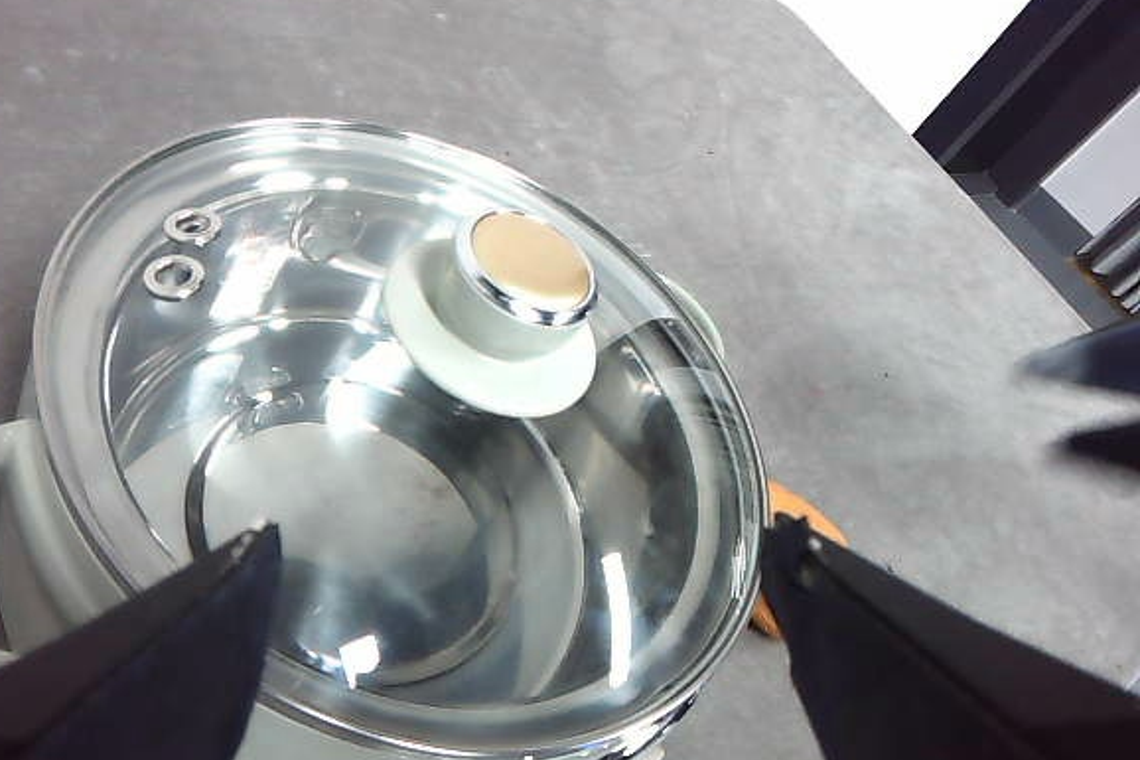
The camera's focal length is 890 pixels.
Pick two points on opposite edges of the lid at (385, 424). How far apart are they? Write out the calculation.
Physical size ≈ 23.3 cm
Opposite edges: (96, 195), (703, 676)
Size in pixels = √((703 - 96)² + (676 - 195)²) = 774 px
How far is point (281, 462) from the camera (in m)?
0.36
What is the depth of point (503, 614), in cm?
35.7
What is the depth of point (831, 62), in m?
1.05
